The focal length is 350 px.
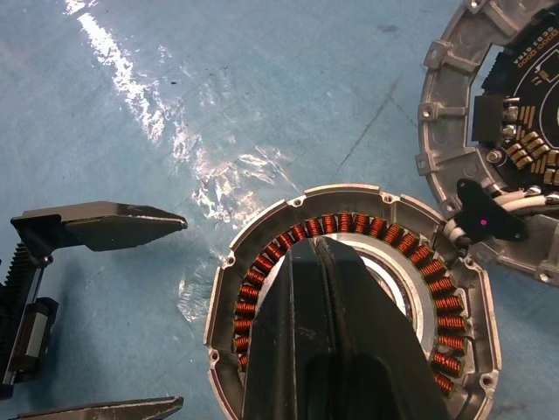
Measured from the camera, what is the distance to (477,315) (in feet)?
0.362

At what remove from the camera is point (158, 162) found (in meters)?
0.217

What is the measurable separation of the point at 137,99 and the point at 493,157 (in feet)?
0.747

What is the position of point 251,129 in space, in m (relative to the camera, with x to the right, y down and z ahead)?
(-0.014, -0.050, 0.212)

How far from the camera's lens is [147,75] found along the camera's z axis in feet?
0.842

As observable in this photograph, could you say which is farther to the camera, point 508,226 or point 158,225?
point 158,225

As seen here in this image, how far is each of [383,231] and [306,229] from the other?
3.0cm

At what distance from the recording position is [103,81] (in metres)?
0.266

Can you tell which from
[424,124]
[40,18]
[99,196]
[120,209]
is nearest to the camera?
[424,124]

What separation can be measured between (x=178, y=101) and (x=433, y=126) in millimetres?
175

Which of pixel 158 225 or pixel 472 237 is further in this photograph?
pixel 158 225

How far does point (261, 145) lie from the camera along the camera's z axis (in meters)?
0.206

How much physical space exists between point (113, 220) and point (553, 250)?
16.0 centimetres

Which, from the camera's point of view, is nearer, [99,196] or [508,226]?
[508,226]

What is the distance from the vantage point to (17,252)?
16.1 centimetres

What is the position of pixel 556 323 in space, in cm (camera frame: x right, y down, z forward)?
(9.7, 3.9, 11.7)

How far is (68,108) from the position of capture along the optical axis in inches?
10.40

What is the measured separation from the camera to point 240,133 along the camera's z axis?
21.3cm

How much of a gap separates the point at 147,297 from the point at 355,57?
18.9 centimetres

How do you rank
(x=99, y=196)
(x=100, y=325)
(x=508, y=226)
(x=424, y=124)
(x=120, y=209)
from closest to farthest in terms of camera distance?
(x=508, y=226), (x=424, y=124), (x=120, y=209), (x=100, y=325), (x=99, y=196)

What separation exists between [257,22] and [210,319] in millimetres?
222

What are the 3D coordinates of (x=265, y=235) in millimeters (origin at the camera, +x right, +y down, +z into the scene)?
(-3, 10, 141)

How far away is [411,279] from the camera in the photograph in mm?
121
